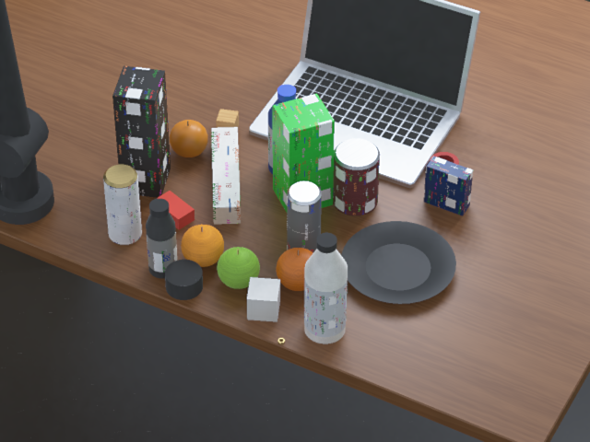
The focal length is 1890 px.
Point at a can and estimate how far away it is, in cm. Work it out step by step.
Pixel: (123, 204)
Edges: (106, 206), (139, 203)
Apparent size = √((139 − 106)² + (206 − 203)²) = 33 px
Physical size ≈ 5.2 cm
Distance = focal length × physical size ÷ apparent size = 1890 × 5.2 ÷ 33 = 297.8 cm
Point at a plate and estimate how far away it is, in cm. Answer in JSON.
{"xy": [399, 261], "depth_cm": 298.3}
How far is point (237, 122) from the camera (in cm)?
320.1
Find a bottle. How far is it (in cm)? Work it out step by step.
Pixel: (160, 238)
Edges: (147, 239), (175, 237)
Apparent size = √((175 − 147)² + (239 − 237)²) = 28 px
Physical size ≈ 4.4 cm
Distance = focal length × physical size ÷ apparent size = 1890 × 4.4 ÷ 28 = 297.0 cm
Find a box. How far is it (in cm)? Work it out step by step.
Pixel: (448, 185)
Edges: (425, 177), (470, 193)
Apparent size = √((470 − 425)² + (193 − 177)²) = 48 px
Physical size ≈ 7.7 cm
Distance = focal length × physical size ÷ apparent size = 1890 × 7.7 ÷ 48 = 303.2 cm
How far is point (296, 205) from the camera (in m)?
2.897
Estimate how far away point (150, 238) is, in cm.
290.7
